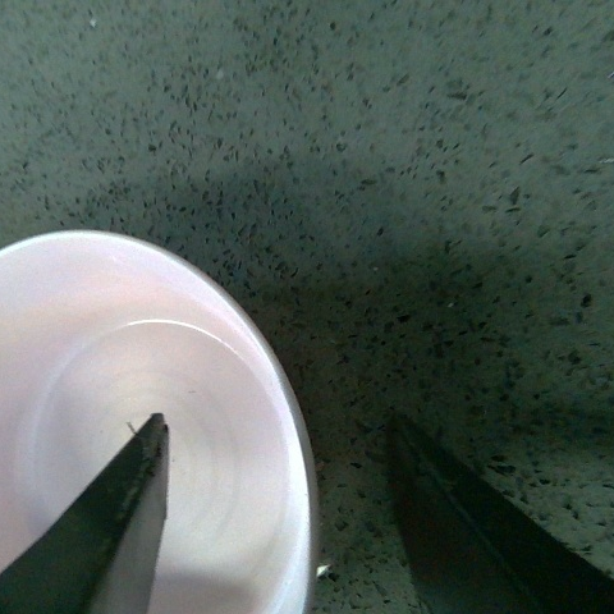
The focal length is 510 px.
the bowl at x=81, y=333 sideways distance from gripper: left: 54 millimetres
